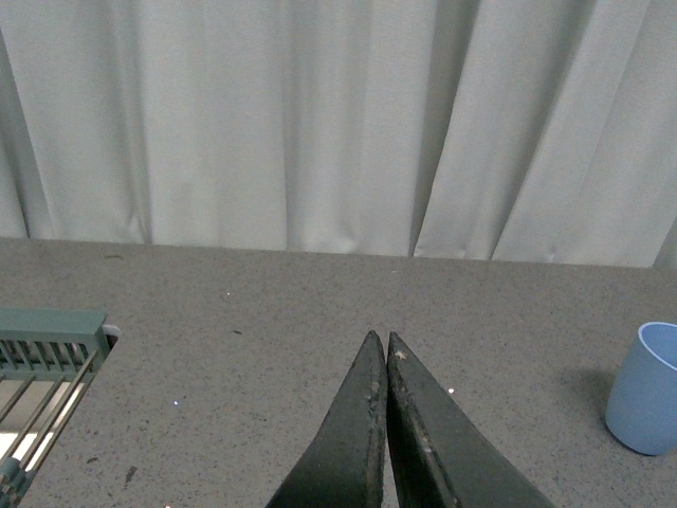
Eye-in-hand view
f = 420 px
Prompt: How should I move — left/right, up/down — so the gripper aims at the blue cup at column 642, row 399, in cm? Use signs: + is right and up.
Response: (25.6, -22.1)

Prompt: What forward distance along the gripper's pointing direction separates the fingertips from the blue cup at column 642, row 399, in cm?
Response: 17.6

